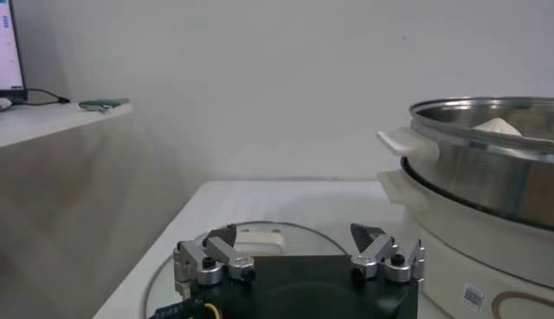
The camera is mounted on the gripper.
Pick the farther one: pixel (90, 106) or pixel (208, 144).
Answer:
pixel (208, 144)
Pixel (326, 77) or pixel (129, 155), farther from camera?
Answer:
pixel (129, 155)
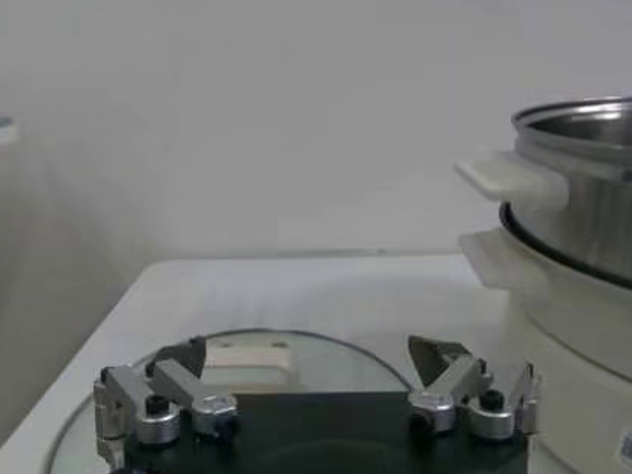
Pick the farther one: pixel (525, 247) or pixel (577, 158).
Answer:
pixel (525, 247)
